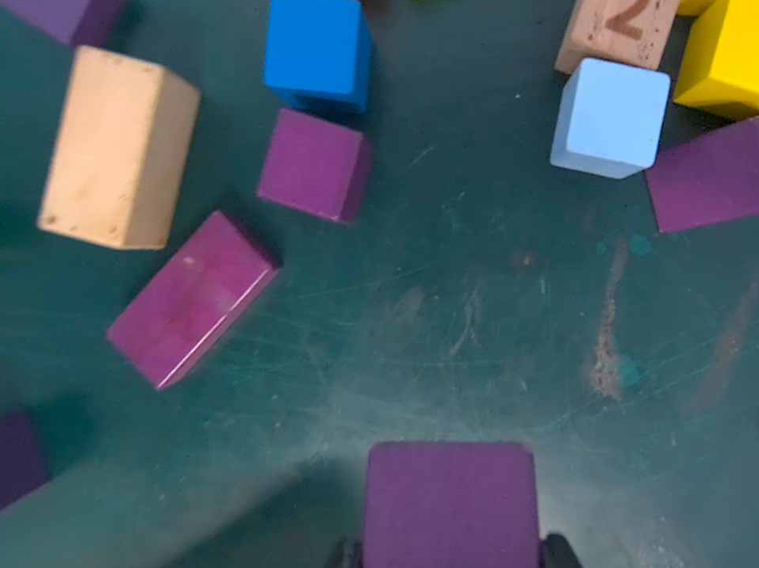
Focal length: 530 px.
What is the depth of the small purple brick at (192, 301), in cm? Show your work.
Real span ≈ 6.1 cm
Opposite edges: (134, 365), (249, 239)
Apparent span = sqrt((249 - 134)^2 + (365 - 239)^2) = 171 px
Depth = focal length * real span / apparent span = 530 * 6.1 / 171 = 18.9 cm
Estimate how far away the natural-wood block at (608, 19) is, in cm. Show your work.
Real span ≈ 3.2 cm
Opposite edges: (573, 8), (666, 38)
Apparent span = sqrt((666 - 573)^2 + (38 - 8)^2) = 98 px
Depth = focal length * real span / apparent span = 530 * 3.2 / 98 = 17.3 cm
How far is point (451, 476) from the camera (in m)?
0.087
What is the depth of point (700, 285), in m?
0.207
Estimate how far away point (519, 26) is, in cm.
20.7
